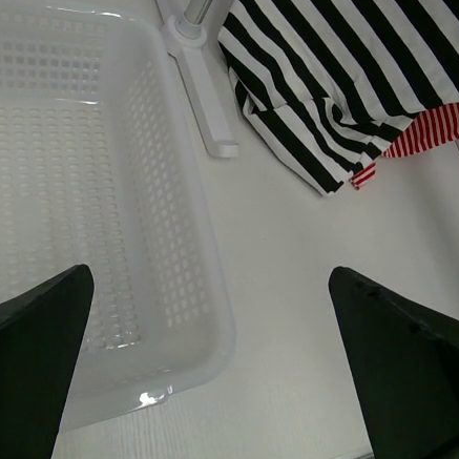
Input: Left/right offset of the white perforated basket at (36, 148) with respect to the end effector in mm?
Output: Left 184mm.
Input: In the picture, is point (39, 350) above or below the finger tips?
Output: Below.
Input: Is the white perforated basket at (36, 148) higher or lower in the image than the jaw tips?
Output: Higher.
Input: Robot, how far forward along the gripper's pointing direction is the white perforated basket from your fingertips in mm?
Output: About 238mm.
